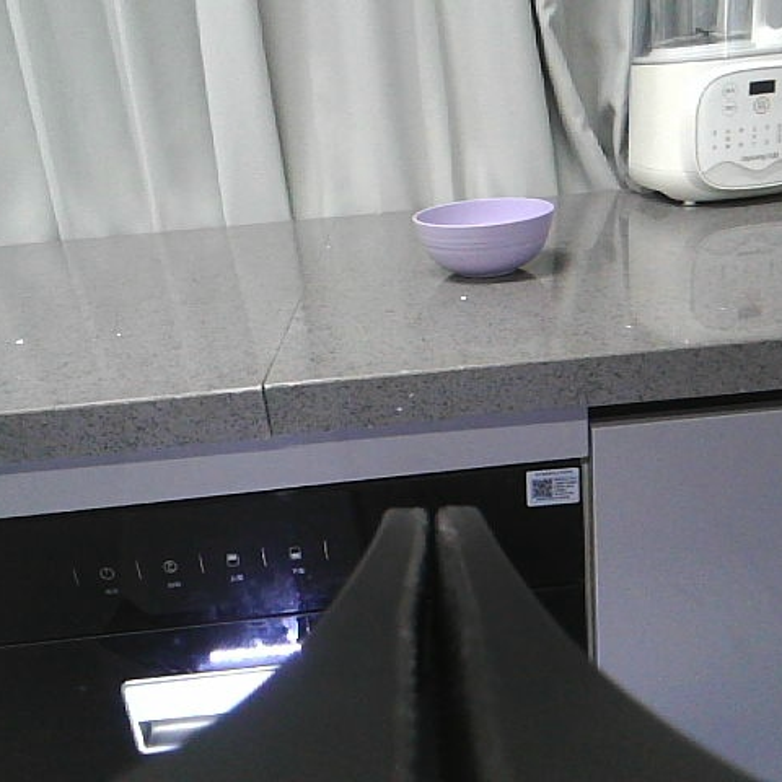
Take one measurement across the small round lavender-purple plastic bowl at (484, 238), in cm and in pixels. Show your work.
True size ≈ 11.7 cm
Edges: (422, 242), (549, 234)
Size in the image = √((549 − 422)² + (242 − 234)²) = 127 px
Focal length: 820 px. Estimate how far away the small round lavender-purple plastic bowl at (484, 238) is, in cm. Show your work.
Distance from the camera = focal length × true size ÷ size in the image = 820 × 11.7 ÷ 127 = 75.5 cm
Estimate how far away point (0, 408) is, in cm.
56.9
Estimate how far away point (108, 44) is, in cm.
109.5
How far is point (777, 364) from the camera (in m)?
0.570
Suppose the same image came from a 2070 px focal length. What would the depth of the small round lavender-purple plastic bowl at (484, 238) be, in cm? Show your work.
Distance from the camera = focal length × true size ÷ size in the image = 2070 × 11.7 ÷ 127 = 190.7 cm
